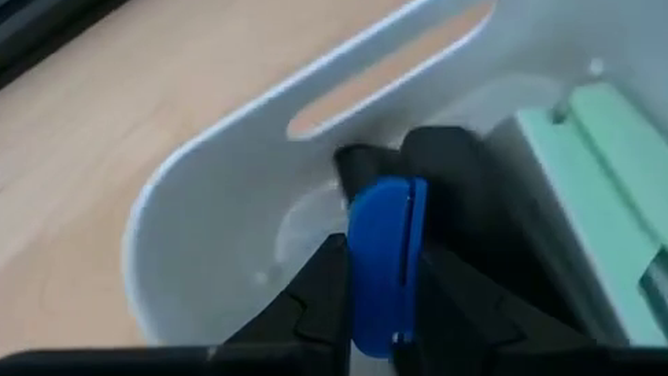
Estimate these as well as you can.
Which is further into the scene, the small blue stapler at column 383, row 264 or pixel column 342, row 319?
small blue stapler at column 383, row 264
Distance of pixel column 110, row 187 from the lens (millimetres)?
171
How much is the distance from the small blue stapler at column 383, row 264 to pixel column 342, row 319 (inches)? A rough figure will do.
1
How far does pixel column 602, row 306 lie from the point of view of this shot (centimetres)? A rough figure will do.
11
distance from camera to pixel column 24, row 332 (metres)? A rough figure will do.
0.17
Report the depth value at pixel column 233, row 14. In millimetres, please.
172
